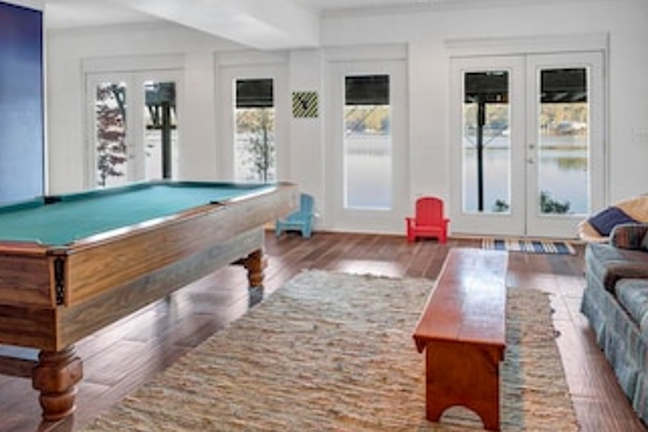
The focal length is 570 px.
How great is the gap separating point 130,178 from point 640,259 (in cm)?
617

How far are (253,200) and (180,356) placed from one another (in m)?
1.17

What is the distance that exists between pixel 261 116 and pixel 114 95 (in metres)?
2.14

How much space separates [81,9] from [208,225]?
4261 millimetres

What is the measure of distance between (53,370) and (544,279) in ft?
12.4

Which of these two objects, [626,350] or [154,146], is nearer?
[626,350]

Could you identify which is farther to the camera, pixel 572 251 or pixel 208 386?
pixel 572 251

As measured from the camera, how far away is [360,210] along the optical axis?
698 cm

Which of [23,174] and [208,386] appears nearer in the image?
[208,386]

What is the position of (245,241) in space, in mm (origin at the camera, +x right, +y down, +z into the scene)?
(-599, 170, 4406)

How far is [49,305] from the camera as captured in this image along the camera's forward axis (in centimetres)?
232

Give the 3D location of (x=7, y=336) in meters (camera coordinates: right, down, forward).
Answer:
(-1.42, 0.52, 2.66)

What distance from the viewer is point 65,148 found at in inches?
310

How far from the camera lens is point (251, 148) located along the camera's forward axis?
7253mm

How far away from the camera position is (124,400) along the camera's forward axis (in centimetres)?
280

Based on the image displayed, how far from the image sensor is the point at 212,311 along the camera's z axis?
4.12m

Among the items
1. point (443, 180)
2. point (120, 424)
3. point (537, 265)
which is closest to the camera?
point (120, 424)

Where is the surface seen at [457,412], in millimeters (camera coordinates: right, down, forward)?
(596, 861, 2708)

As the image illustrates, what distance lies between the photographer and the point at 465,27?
6.21m

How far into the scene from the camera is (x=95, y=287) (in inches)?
98.4

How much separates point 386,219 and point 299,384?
4147 mm

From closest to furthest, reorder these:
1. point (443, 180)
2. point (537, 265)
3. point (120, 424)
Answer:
point (120, 424), point (537, 265), point (443, 180)

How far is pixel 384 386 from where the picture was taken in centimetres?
291
